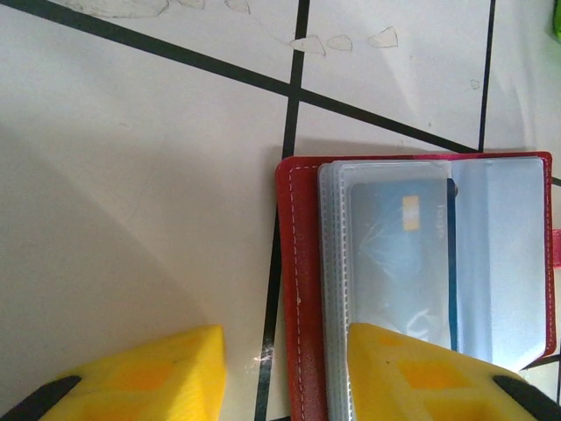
- As pictured, is the blue-grey credit card at (401, 219) to the right or the left of the gripper fingers?
- right
- The blue-grey credit card at (401, 219) is where the red card holder at (296, 171) has to end up. Which way does it move, left or right?
- right
- In the photo, which way is away from the blue-grey credit card at (401, 219) for the gripper, vertically speaking?
- down
